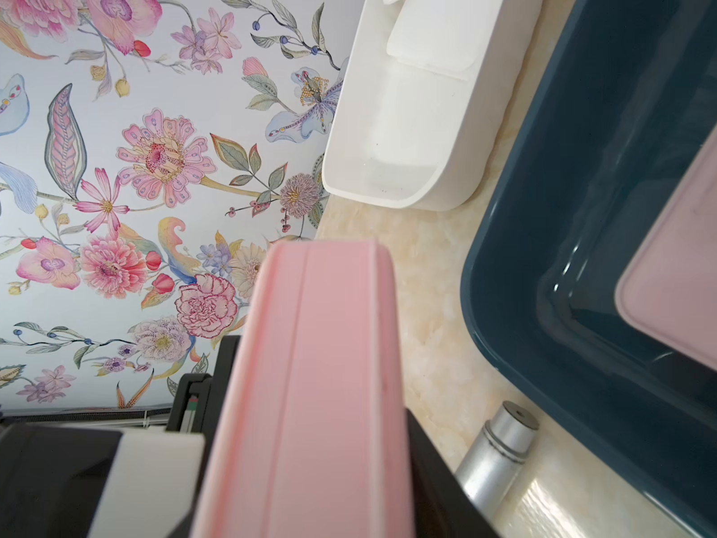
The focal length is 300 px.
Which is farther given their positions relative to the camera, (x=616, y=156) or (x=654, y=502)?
(x=616, y=156)

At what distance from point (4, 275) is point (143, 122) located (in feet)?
1.101

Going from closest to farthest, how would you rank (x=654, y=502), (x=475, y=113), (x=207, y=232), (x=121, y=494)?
(x=121, y=494) → (x=654, y=502) → (x=475, y=113) → (x=207, y=232)

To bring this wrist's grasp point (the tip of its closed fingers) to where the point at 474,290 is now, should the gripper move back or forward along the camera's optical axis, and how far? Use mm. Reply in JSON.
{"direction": "forward", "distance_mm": 105}

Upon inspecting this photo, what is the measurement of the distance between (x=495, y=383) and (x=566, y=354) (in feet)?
0.222

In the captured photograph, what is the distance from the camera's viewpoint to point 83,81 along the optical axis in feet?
1.322

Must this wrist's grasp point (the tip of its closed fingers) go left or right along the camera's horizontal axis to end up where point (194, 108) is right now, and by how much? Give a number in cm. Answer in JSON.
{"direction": "left", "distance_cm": 27.2}

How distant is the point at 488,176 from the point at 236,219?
477mm

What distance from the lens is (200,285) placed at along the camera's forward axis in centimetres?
61.6

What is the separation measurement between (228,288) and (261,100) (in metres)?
0.366

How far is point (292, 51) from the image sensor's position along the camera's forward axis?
0.502 metres

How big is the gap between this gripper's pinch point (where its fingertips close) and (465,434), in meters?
0.222

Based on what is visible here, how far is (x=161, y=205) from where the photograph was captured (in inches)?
20.41

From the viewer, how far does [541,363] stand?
0.190m

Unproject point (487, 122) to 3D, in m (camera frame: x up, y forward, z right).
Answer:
(0.114, 0.254, 0.106)

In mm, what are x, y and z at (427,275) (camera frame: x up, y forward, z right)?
(-5, 337, 74)

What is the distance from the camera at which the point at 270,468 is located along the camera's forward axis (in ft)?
0.198

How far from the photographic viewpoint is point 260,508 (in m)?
0.057

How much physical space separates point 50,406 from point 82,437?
2.649 feet

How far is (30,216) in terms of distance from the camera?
1.440 feet

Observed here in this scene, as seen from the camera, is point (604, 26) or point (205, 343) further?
point (205, 343)

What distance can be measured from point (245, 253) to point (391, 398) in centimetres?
61.8

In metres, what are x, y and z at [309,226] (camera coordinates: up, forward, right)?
(0.091, 0.671, -0.113)

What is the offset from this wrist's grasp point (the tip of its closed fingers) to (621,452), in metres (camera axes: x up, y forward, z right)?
(-0.025, 0.044, 0.119)

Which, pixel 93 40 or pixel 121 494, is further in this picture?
pixel 93 40

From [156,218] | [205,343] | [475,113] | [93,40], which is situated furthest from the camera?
[205,343]

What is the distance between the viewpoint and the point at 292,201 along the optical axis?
62.7cm
